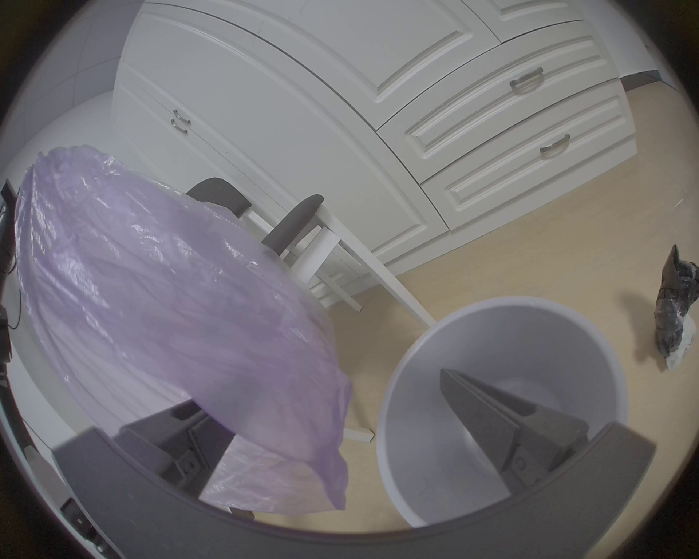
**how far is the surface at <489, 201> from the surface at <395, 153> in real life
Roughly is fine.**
30 centimetres

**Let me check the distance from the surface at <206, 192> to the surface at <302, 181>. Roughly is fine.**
33 centimetres

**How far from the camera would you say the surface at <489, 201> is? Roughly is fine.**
44 centimetres

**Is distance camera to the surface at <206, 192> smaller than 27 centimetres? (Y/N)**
N

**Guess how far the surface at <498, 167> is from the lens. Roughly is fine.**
37 centimetres

